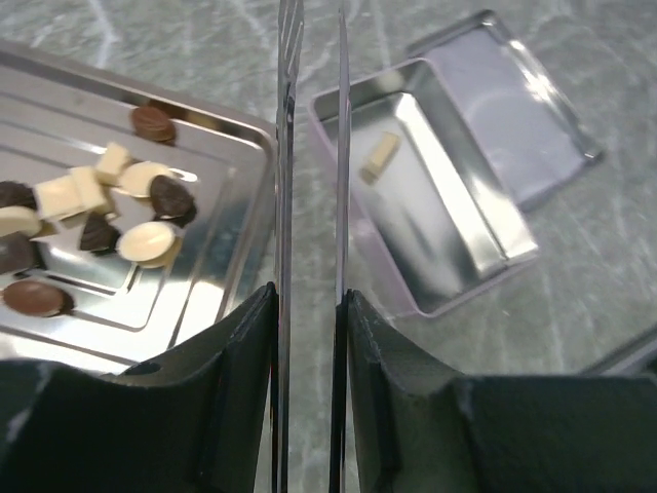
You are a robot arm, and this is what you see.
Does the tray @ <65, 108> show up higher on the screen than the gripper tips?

yes

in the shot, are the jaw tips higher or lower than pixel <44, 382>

higher

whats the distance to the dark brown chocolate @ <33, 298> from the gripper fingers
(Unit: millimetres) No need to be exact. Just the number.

239

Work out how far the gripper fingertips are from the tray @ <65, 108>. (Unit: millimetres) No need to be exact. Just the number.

308

